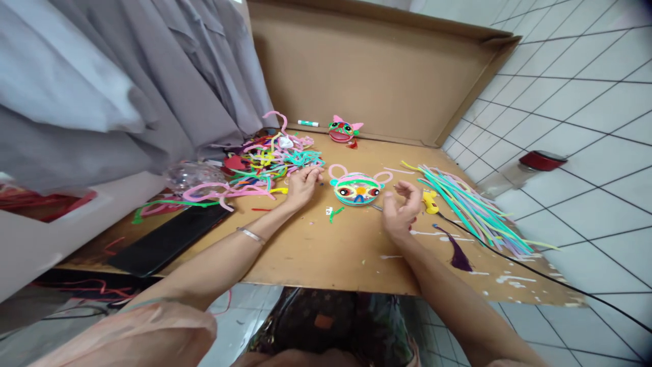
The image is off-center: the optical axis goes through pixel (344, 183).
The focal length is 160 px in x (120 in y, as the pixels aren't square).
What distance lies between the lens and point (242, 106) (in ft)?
1.42

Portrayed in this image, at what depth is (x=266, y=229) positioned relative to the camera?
28.1cm

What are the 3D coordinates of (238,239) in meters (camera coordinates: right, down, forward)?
(-0.169, 0.119, 0.254)

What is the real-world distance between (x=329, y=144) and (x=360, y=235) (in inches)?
19.99

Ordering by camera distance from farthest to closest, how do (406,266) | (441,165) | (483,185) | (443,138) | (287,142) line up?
(443,138), (441,165), (483,185), (287,142), (406,266)

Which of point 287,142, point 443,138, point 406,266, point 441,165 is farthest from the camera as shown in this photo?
point 443,138

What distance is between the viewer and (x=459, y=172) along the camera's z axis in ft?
2.03

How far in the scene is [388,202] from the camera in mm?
280

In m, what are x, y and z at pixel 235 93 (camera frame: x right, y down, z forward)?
(-0.277, -0.304, 0.406)

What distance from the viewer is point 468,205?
17.32 inches

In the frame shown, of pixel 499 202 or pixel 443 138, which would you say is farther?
pixel 443 138

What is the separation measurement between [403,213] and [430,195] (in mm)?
237

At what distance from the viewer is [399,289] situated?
27.0 cm

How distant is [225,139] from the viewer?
47.2 cm

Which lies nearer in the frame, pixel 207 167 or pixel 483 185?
pixel 207 167

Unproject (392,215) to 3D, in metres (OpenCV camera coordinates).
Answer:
(0.082, 0.071, 0.273)

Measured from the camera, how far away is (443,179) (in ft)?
1.72

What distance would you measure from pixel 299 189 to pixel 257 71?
0.51 m

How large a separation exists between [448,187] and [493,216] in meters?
0.14

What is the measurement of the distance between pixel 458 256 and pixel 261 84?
80.9 centimetres

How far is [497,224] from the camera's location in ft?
1.28

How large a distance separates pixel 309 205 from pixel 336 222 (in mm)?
85

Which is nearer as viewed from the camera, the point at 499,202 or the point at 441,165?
the point at 499,202
